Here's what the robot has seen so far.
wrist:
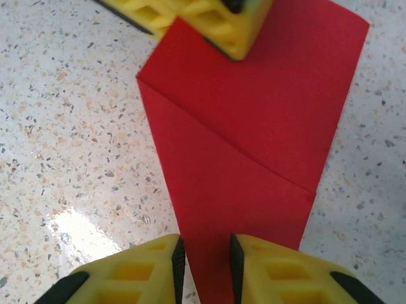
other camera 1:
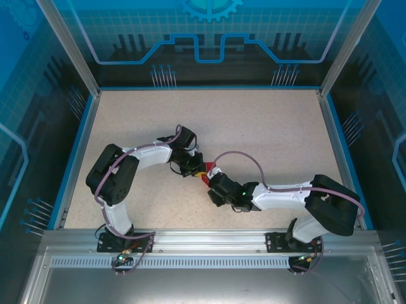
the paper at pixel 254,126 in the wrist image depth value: 12.2 cm
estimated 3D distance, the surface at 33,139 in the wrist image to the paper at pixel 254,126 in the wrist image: 11.9 cm
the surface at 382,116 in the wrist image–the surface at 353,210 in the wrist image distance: 5.0 cm
